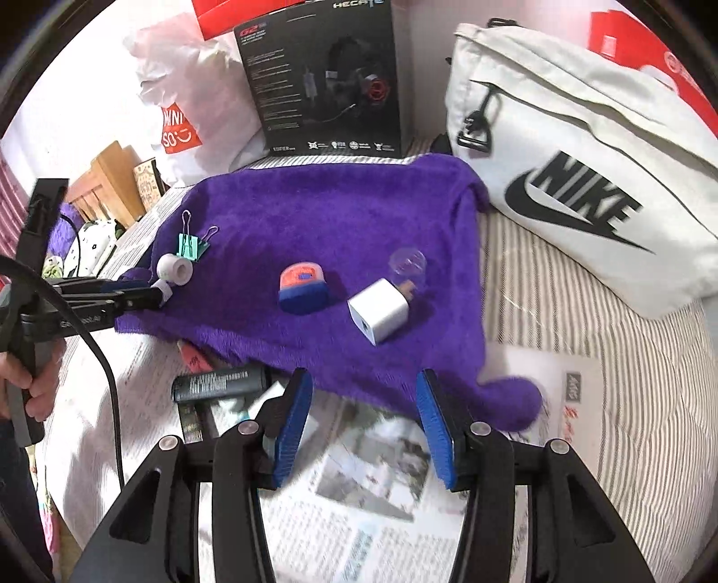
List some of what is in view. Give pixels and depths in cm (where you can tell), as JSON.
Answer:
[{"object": "white charger", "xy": [379, 314], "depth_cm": 16.5}, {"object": "headset box", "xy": [323, 80], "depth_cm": 25.4}, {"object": "clear cap", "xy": [407, 265]}, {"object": "Nike bag", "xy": [579, 170], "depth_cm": 14.6}, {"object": "blue-and-orange balm tub", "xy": [303, 289], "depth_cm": 19.0}]

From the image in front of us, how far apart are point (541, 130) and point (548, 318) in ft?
0.50

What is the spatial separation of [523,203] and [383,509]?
10.16 inches

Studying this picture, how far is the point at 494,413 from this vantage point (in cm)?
12.5

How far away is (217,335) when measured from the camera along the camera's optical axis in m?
0.16

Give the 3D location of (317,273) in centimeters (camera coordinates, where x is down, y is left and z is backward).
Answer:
(-2.3, 3.5, -20.0)

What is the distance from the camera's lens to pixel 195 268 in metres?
0.25

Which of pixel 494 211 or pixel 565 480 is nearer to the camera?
pixel 565 480

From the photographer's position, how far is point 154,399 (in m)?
0.18

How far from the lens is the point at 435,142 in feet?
1.07

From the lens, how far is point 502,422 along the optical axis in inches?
5.19

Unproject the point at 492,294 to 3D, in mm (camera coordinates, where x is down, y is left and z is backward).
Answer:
(-9, -99, -200)

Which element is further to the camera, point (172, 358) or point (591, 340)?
point (172, 358)

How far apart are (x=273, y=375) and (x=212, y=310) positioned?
101mm

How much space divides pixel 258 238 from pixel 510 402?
0.843ft

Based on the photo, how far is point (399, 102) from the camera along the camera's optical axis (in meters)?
0.26

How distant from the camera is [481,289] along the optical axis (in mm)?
161

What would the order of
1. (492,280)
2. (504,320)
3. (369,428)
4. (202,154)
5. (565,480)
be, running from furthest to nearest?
1. (202,154)
2. (492,280)
3. (504,320)
4. (369,428)
5. (565,480)
